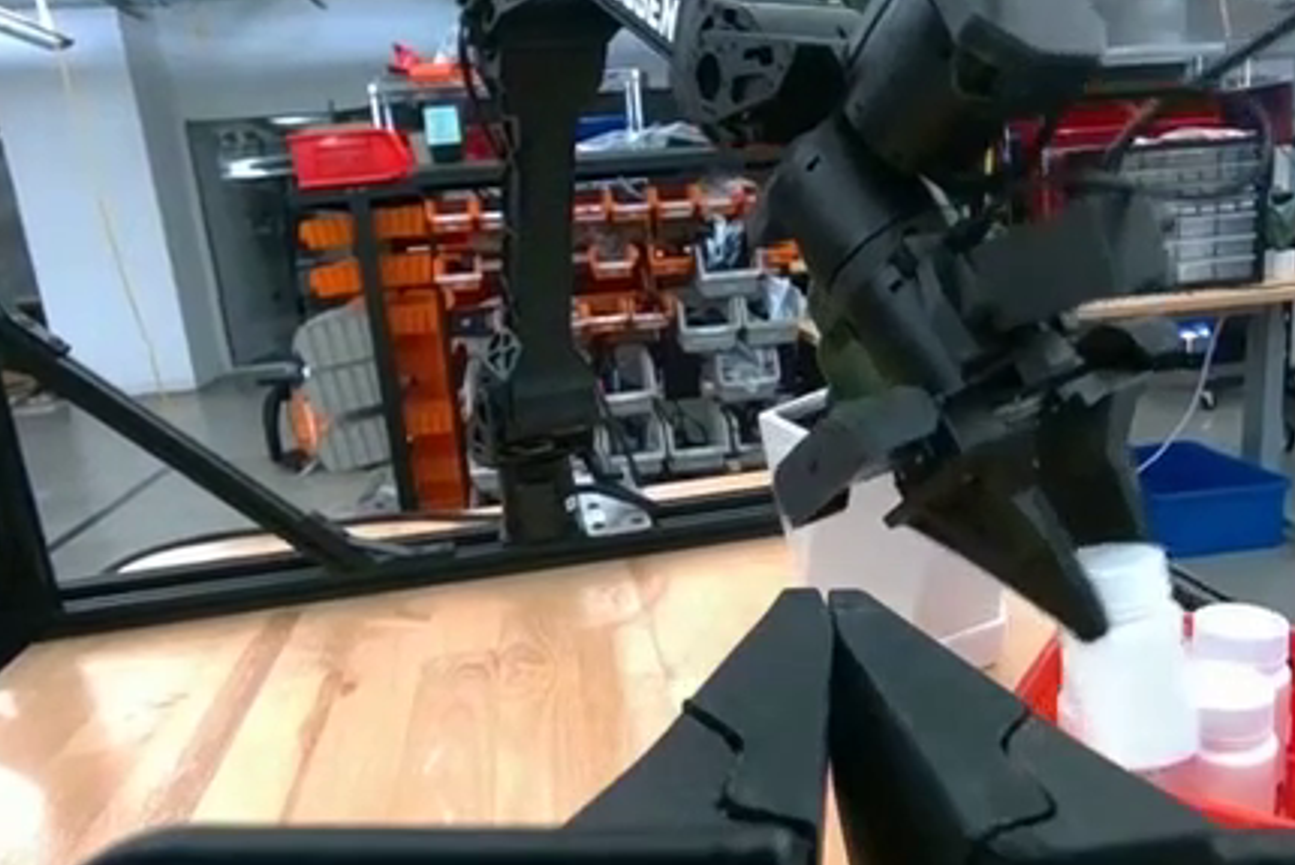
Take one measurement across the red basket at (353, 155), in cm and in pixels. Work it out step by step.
Physical span ~ 31.3 cm
Opposite edges: (293, 158), (414, 158)
Span in the image = 414 - 293 = 121 px
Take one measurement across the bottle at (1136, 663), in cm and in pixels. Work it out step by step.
Physical span ~ 4.1 cm
Opposite edges: (1065, 673), (1184, 657)
Span in the image = sqrt((1184 - 1065)**2 + (673 - 657)**2) = 120 px
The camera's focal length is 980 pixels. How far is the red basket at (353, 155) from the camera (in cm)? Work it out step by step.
Depth = focal length * physical span / span in the image = 980 * 31.3 / 121 = 253.5 cm
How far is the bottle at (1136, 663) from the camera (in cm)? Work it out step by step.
Depth = focal length * physical span / span in the image = 980 * 4.1 / 120 = 33.5 cm
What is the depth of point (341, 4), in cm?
487.0
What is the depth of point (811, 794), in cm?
6.3
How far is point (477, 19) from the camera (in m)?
0.56
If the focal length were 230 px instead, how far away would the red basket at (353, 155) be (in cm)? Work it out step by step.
Depth = focal length * physical span / span in the image = 230 * 31.3 / 121 = 59.5 cm
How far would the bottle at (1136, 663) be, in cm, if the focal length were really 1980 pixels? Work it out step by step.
Depth = focal length * physical span / span in the image = 1980 * 4.1 / 120 = 67.6 cm
